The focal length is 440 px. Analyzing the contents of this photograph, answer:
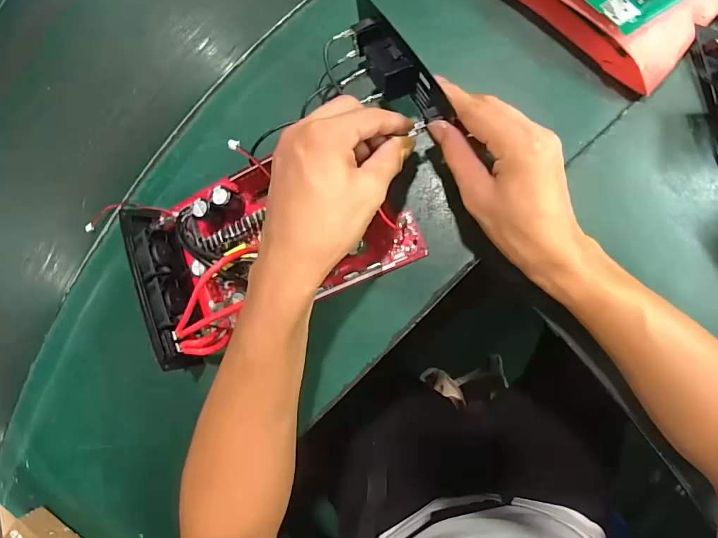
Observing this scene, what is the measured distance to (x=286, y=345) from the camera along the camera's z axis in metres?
0.258

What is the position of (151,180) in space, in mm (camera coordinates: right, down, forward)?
(-197, -89, 376)

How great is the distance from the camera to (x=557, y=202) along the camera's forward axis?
0.781ft

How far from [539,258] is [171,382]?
12.56 inches

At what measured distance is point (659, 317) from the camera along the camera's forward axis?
0.225 m

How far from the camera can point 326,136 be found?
24.0 centimetres

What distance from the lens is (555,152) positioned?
23.5 cm

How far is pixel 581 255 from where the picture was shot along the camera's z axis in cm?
25.1

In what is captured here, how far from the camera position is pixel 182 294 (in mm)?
327

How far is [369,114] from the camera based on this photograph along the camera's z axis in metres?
0.260

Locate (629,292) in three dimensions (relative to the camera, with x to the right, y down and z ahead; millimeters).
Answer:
(168, 9, 233)

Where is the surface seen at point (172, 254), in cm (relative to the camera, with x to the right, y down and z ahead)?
(-15.5, -1.6, 33.9)

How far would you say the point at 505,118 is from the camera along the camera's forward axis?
9.27 inches
